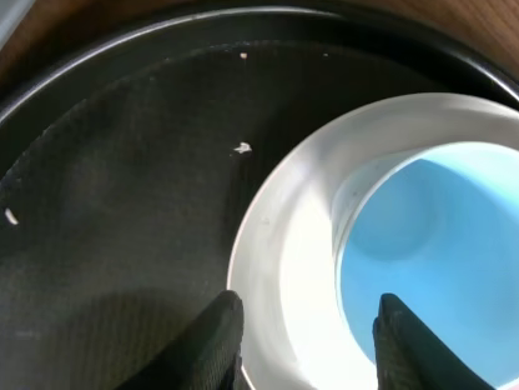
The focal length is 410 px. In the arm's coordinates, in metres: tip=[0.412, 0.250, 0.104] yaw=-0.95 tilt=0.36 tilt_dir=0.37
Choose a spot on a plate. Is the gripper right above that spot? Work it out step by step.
Plate: at (283, 251)
Going straight down, the gripper lands at: (287, 220)
Offset right in the image ≈ -0.002 m
Offset up in the image ≈ -0.016 m
Image right, in the arm's axes = (cos(yaw), sin(yaw)) = (cos(-0.95), sin(-0.95)) = (0.582, -0.813)
Image up, in the arm's axes = (-sin(yaw), cos(yaw)) = (0.813, 0.582)
Move = offset right · image right + offset up · image up = -0.002 · (0.582, -0.813) + (-0.016) · (0.813, 0.582) = (-0.014, -0.008) m
Target = tip + move = (0.412, 0.250) + (-0.014, -0.008) = (0.398, 0.242) m
Distance to move = √((-0.014)² + (-0.008)²) = 0.016 m
Lined up (within 0.02 m)? 0.016 < 0.02, so yes
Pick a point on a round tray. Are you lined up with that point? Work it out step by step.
Round tray: at (97, 215)
Going straight down, the gripper lands at: (287, 220)
Offset right in the image ≈ -0.091 m
Offset up in the image ≈ 0.002 m
Image right, in the arm's axes = (cos(yaw), sin(yaw)) = (cos(-0.95), sin(-0.95)) = (0.582, -0.813)
Image up, in the arm's axes = (-sin(yaw), cos(yaw)) = (0.813, 0.582)
Move = offset right · image right + offset up · image up = -0.091 · (0.582, -0.813) + 0.002 · (0.813, 0.582) = (-0.051, 0.075) m
Target = tip + move = (0.412, 0.250) + (-0.051, 0.075) = (0.361, 0.325) m
Distance to move = √((-0.051)² + 0.075²) = 0.091 m
Lined up (within 0.02 m)? 0.091 ≥ 0.02, so no
